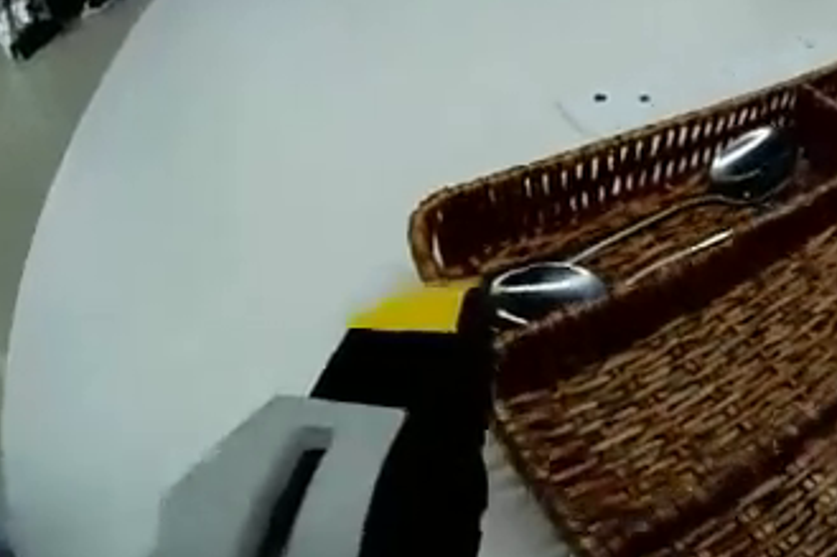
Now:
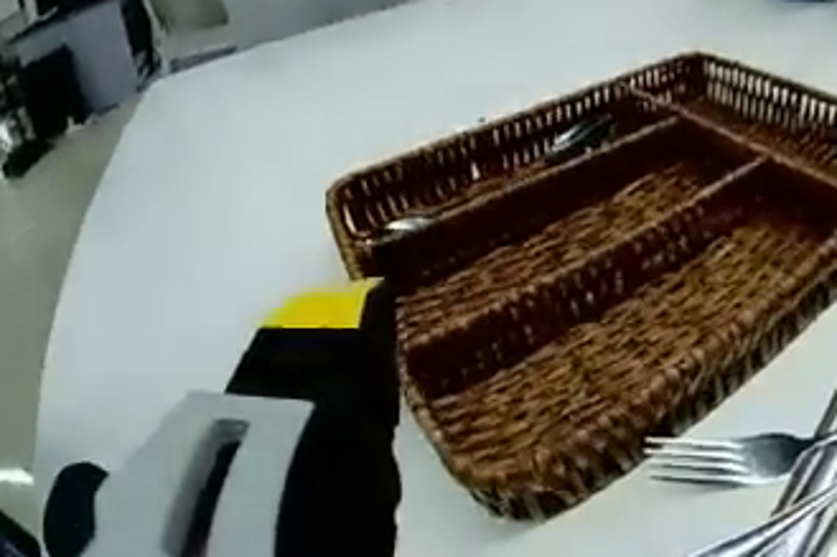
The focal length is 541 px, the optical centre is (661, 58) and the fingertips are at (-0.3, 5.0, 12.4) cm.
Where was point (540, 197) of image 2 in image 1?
[737, 252]
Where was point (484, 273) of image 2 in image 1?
[655, 357]
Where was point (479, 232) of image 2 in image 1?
[654, 302]
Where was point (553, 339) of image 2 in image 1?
[776, 468]
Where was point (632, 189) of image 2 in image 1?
[827, 236]
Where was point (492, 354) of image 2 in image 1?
[692, 493]
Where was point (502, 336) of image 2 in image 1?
[704, 467]
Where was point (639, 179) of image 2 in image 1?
[834, 223]
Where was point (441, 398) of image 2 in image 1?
out of view
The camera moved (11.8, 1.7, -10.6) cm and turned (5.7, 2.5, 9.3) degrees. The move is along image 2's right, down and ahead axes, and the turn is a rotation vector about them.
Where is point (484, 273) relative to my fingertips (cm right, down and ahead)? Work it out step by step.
In image 1: (655, 357)
Lens distortion: too large to triangulate
Estimated depth ~ 29.6 cm
Right of the camera ~ -10.7 cm
Down from the camera ~ 13.0 cm
Offset = (right, down, depth) - fingertips = (-10.7, 13.0, 29.6) - (-0.3, 5.0, 12.4) = (-10.4, 8.0, 17.2) cm
Is that point where the fingertips would close? no
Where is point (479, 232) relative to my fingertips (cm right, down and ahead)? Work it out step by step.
In image 1: (654, 302)
Lens distortion: too large to triangulate
Estimated depth ~ 30.2 cm
Right of the camera ~ -11.0 cm
Down from the camera ~ 10.5 cm
Offset = (right, down, depth) - fingertips = (-11.0, 10.5, 30.2) - (-0.3, 5.0, 12.4) = (-10.7, 5.5, 17.8) cm
Is that point where the fingertips would close? no
